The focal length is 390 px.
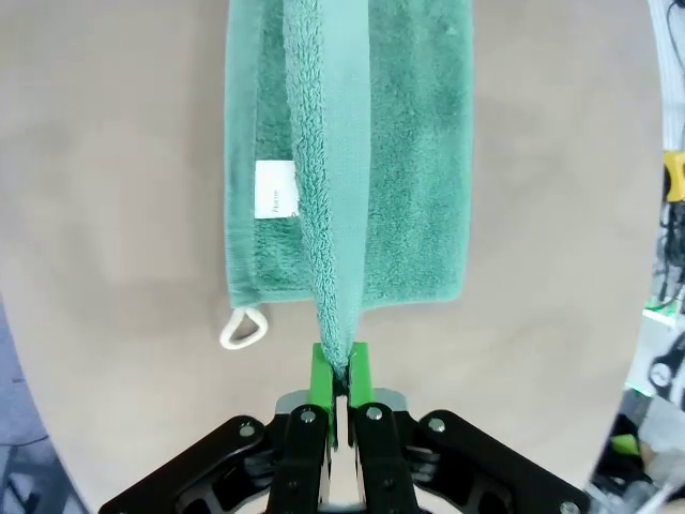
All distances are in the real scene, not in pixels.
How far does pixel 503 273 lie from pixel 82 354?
0.970ft

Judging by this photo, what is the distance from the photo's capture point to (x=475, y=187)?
24.8cm

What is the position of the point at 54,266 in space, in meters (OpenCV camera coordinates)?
(-0.168, 0.001, 0.185)

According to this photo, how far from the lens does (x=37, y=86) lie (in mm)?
156

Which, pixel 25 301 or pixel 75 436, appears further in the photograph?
pixel 75 436

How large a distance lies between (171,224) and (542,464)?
450 millimetres

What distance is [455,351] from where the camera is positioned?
10.95 inches

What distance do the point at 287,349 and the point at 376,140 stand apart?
0.455ft

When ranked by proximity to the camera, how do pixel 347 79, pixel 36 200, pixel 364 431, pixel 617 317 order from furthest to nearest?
1. pixel 617 317
2. pixel 36 200
3. pixel 347 79
4. pixel 364 431

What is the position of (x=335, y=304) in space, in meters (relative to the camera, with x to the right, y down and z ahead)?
(-0.002, 0.014, 0.139)

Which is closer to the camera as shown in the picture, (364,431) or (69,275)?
(364,431)

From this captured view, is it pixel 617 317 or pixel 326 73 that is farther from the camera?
pixel 617 317

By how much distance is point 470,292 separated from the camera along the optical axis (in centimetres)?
26.7

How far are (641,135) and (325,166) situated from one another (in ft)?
1.184

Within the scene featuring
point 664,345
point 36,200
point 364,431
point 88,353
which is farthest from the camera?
point 664,345

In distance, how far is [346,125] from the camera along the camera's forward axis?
0.123m

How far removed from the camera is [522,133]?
0.814 feet

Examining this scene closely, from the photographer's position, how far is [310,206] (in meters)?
0.130

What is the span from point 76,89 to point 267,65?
0.362ft

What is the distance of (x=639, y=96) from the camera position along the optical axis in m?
0.278

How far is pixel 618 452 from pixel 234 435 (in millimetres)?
2022

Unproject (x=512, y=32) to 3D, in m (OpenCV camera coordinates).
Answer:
(0.124, -0.167, 0.226)

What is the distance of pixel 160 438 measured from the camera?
230 mm
